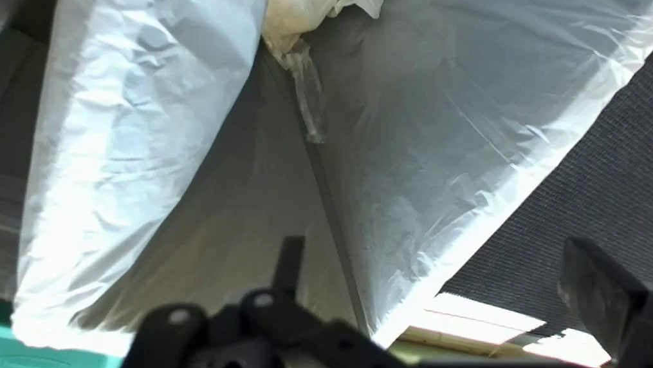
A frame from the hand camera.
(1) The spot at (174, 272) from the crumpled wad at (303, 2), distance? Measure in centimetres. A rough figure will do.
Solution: They're about 31 centimetres apart.
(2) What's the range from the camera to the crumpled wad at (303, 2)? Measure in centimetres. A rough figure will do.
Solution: Depth: 51 centimetres.
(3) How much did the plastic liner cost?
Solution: The photo can't tell me what the liner cost.
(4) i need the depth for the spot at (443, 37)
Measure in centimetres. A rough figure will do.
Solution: Depth: 40 centimetres.
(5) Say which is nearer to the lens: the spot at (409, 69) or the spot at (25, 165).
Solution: Closer: the spot at (409, 69)
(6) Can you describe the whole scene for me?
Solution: A container lined with shiny, translucent plastic fills most of the view, with a crumpled pale item near the top. Black gripper parts show along the bottom edge and at the lower right. A dark textured surface lies to the right, and a bit of teal shows in the lower left corner.
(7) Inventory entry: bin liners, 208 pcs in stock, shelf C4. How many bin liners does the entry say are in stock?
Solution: The entry lists 208 pcs in stock.
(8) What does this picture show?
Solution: It shows a close view into a plastic-lined container with some crumpled pale material in it and black gripper parts in the foreground.
